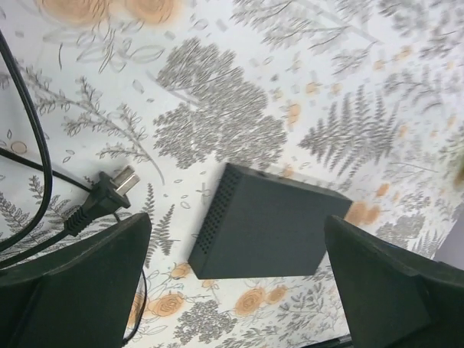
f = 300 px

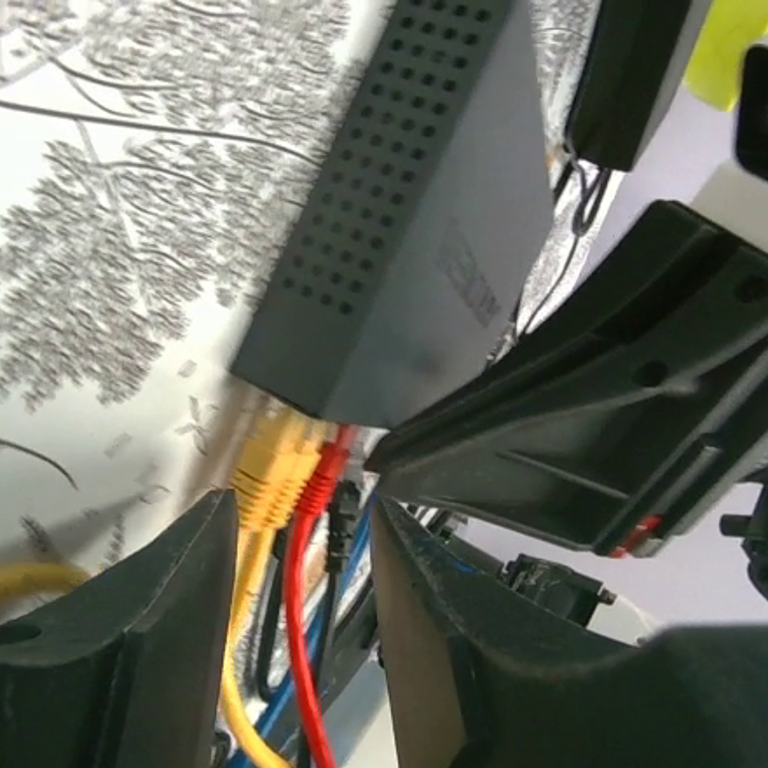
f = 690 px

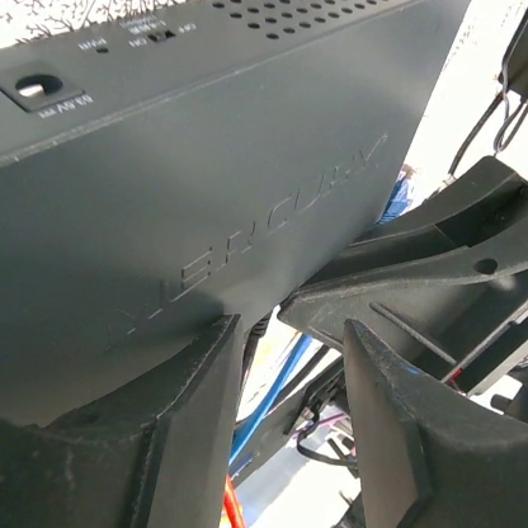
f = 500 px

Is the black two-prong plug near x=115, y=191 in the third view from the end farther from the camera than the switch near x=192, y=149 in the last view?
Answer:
yes
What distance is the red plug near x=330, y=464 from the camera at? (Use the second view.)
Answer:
191mm
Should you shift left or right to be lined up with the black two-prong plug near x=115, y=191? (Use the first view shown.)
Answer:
left
